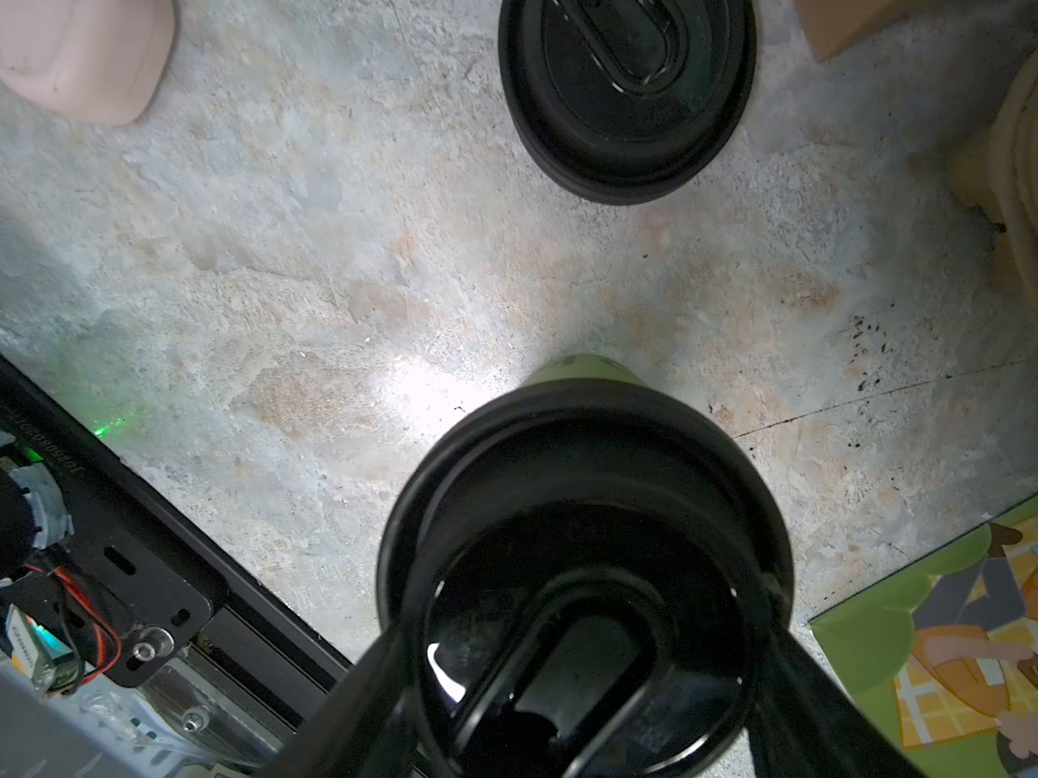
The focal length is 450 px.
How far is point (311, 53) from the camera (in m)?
0.167
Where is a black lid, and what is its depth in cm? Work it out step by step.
Pixel: (626, 64)
Edge pixels: (506, 95), (747, 95)
Apparent size = 747 - 506 = 241 px
Real size ≈ 8.3 cm
Distance from the camera = focal length × real size / apparent size = 450 × 8.3 / 241 = 15.5 cm
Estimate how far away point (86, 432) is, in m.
0.199
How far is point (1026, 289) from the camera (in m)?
0.148
